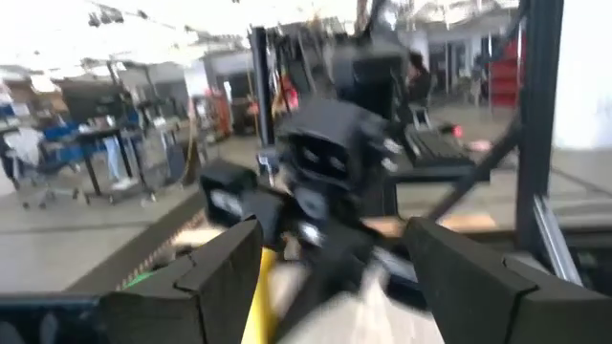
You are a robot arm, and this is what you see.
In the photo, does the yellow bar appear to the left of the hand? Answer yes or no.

yes

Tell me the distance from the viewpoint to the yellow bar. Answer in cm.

15.5 centimetres, roughly.

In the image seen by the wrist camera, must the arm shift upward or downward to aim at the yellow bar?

Go down to aim at the yellow bar.

